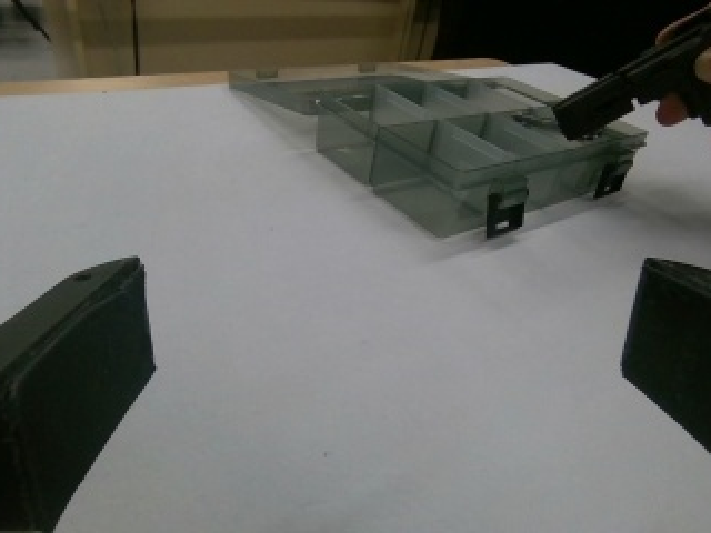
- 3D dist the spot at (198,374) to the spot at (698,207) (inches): 14
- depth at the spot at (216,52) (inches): 61
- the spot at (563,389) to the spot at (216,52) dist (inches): 64
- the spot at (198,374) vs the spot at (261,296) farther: spot at (261,296)
